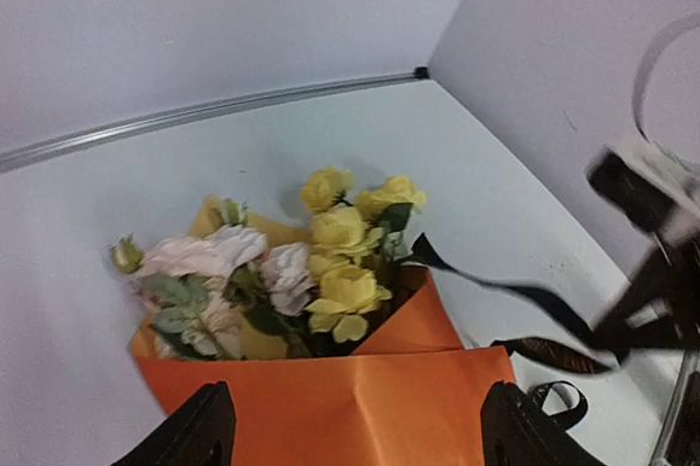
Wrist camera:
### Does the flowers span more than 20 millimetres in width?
yes

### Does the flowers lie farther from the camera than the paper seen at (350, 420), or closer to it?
farther

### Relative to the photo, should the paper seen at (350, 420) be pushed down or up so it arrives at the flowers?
up

